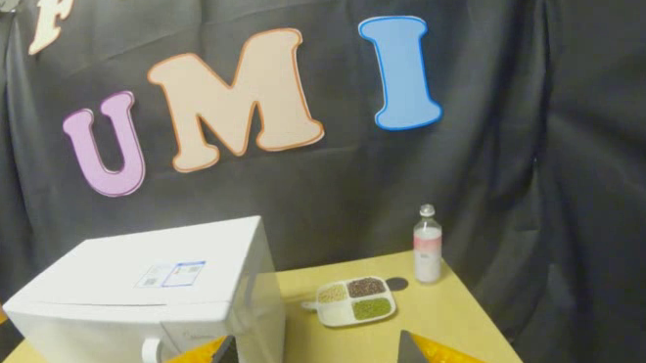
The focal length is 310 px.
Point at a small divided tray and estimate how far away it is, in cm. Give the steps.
Position in the image: (352, 301)
Endpoints: (309, 309), (392, 295)
Size in pixels = sqrt((392 - 309)**2 + (309 - 295)**2) = 84 px
Real size ~ 17.8 cm
Distance from the camera = focal length * real size / size in pixels = 310 * 17.8 / 84 = 65.7 cm
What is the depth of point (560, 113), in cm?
53.5
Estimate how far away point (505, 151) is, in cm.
65.5
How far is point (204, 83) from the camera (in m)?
0.61
